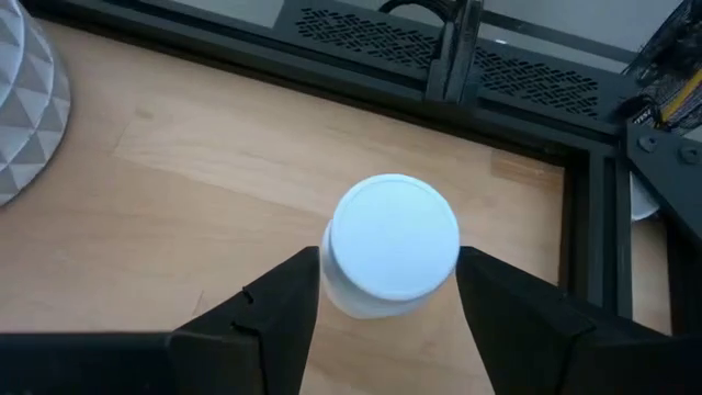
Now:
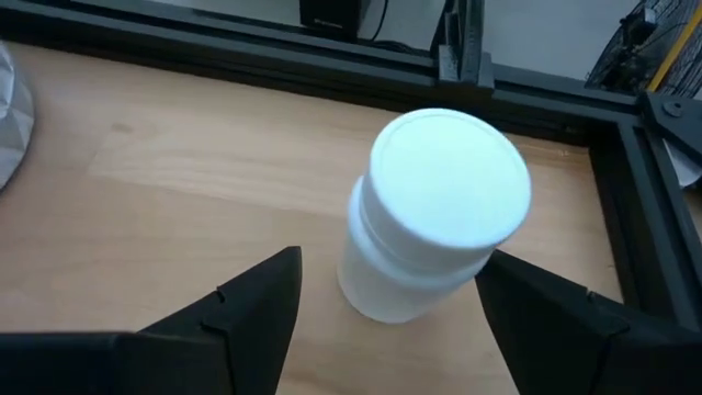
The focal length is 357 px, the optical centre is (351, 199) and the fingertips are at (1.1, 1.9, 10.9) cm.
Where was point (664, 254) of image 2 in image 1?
[594, 279]
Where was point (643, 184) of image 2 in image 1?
[596, 214]
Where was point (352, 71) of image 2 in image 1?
[347, 80]
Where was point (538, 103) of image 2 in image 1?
[518, 126]
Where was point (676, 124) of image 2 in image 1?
[644, 159]
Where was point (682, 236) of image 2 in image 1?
[616, 265]
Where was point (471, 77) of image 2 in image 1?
[455, 95]
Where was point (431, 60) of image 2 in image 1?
[423, 72]
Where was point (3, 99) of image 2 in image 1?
[45, 90]
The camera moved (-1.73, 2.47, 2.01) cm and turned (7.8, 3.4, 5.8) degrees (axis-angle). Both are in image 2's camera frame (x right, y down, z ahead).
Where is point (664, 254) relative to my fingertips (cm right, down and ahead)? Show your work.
Match in image 1: (594, 279)
Lens distortion: small
Without the rotation = (594, 279) rotated by (-7.8, -3.4, -5.8) degrees = (581, 303)
Shift in x = 581 - 664 = -83 px
Pixels from centre = 581 - 351 = 230 px
Depth = (focal length * move right - pixels from centre * move ahead) / shift = (357 * (-1.73) - 230 * 2.01) / (-83) = (-617.61 - 462.3) / (-83) = -1079.91 / (-83) = 13.0 cm
Right of the camera = (x - centre x) * depth / focal length = (664 - 351) * 13.0 / 357 = 11.4 cm
Down from the camera = (y - centre y) * depth / focal length = (254 - 199) * 13.0 / 357 = 2.0 cm
From the fingertips = (right, down, depth) - fingertips = (11.4, 2.0, 13.0) - (1.1, 1.9, 10.9) = (10.3, 0.1, 2.1) cm
If I closed now, would that point be between the fingertips? no
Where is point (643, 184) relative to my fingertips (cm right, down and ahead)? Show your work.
Match in image 1: (596, 214)
Lens distortion: small
Without the rotation = (596, 214) rotated by (-7.8, -3.4, -5.8) degrees = (571, 238)
Shift in x = 571 - 643 = -72 px
Pixels from centre = 571 - 351 = 220 px
Depth = (focal length * move right - pixels from centre * move ahead) / shift = (357 * (-1.73) - 220 * 2.01) / (-72) = (-617.61 - 442.2) / (-72) = -1059.81 / (-72) = 14.7 cm
Right of the camera ~ 12.2 cm
Down from the camera ~ -0.6 cm
From the fingertips = (right, down, depth) - fingertips = (12.2, -0.6, 14.7) - (1.1, 1.9, 10.9) = (11.1, -2.5, 3.8) cm
If I closed now, would that point be between the fingertips? no
